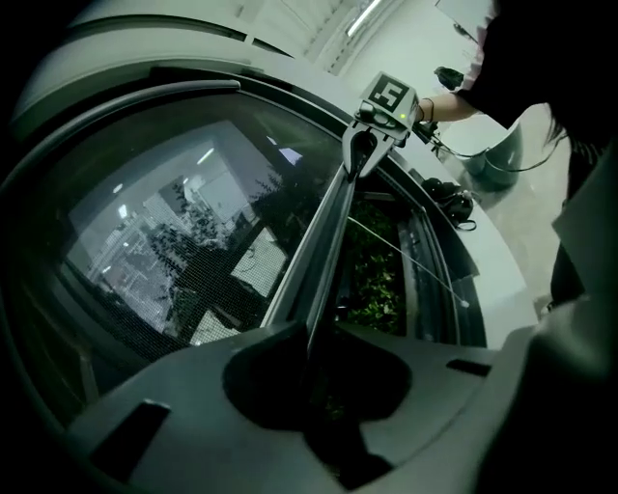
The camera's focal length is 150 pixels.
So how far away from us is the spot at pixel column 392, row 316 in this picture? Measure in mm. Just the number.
457
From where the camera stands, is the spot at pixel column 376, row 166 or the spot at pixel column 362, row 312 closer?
spot at pixel column 376, row 166
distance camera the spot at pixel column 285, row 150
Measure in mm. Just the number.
230
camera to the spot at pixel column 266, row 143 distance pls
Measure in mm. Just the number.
221
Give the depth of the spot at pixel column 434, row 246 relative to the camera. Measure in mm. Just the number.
324
